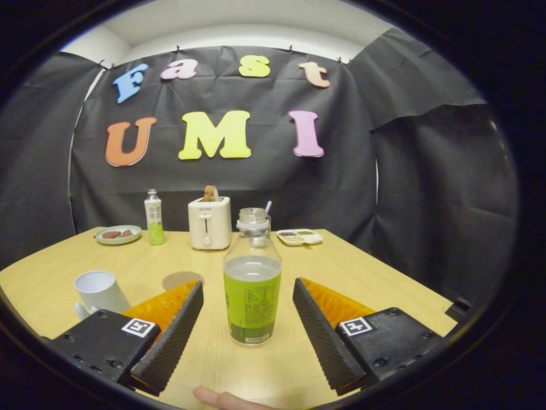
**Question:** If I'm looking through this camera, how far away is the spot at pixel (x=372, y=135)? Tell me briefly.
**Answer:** It's 858 mm away.

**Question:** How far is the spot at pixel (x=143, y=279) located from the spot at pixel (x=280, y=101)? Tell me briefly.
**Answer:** They're about 1024 mm apart.

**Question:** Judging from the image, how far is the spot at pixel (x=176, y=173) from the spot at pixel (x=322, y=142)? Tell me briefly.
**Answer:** Estimated: 720 mm.

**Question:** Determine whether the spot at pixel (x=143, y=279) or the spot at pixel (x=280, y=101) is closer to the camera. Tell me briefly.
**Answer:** Pretty sure it's the spot at pixel (x=143, y=279).

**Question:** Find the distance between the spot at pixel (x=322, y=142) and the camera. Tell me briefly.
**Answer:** About 850 mm from the camera.

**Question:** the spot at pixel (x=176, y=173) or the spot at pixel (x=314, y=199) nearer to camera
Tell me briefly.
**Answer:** The closer one is the spot at pixel (x=176, y=173).

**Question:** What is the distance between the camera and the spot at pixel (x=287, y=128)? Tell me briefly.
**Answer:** It's 820 mm away.

